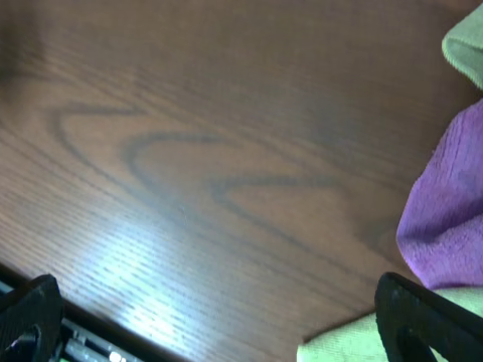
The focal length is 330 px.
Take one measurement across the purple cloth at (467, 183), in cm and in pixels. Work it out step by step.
Physical size ≈ 13.6 cm
Edge pixels: (467, 109), (467, 285)
Apparent size = 285 - 109 = 176 px
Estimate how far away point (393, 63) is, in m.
0.29
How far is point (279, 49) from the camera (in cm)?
31.0
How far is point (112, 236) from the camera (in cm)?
32.1
